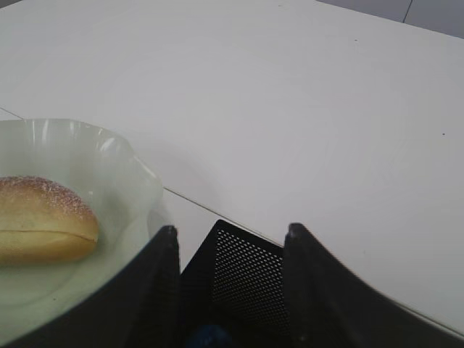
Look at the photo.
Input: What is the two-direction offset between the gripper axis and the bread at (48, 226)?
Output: left: 4.9 inches, down: 2.8 inches
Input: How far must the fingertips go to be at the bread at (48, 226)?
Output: 7.1 inches
